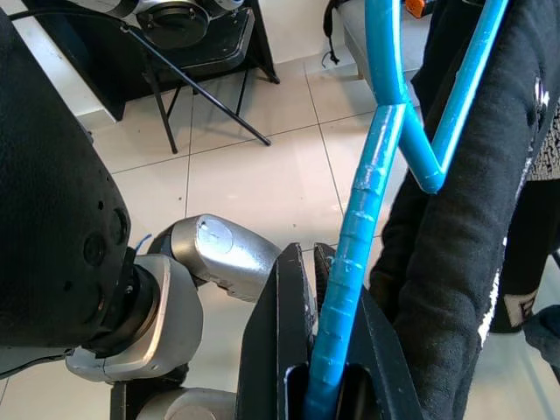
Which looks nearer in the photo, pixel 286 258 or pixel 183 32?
pixel 286 258

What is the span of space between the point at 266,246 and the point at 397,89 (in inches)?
18.28

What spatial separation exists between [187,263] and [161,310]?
0.10 m

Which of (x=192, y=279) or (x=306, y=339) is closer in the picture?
(x=306, y=339)

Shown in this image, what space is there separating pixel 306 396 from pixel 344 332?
1.3 cm

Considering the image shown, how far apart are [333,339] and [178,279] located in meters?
0.34

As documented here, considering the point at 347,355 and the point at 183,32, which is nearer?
the point at 347,355

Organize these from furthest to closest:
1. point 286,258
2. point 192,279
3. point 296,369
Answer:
point 192,279 → point 286,258 → point 296,369

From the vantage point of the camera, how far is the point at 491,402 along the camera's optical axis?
77.0 cm

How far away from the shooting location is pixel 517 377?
785 mm

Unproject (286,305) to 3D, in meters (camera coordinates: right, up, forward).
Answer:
(0.002, -0.022, 0.076)

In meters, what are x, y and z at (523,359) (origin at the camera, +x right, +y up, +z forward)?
(0.567, -0.356, 0.801)

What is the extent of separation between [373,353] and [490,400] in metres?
0.93

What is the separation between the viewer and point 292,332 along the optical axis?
0.228ft

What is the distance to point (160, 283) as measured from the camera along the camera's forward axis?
356 mm

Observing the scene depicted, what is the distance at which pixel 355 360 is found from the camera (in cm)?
6.4

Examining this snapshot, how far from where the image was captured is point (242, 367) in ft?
0.22

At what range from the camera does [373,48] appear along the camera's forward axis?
0.07m

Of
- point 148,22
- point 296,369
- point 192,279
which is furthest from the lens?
point 192,279

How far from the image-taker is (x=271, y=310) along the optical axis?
0.08 meters

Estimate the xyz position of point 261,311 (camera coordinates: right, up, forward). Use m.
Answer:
(-0.004, -0.023, 0.077)

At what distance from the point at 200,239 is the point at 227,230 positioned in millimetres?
42

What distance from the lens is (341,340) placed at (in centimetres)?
6.3
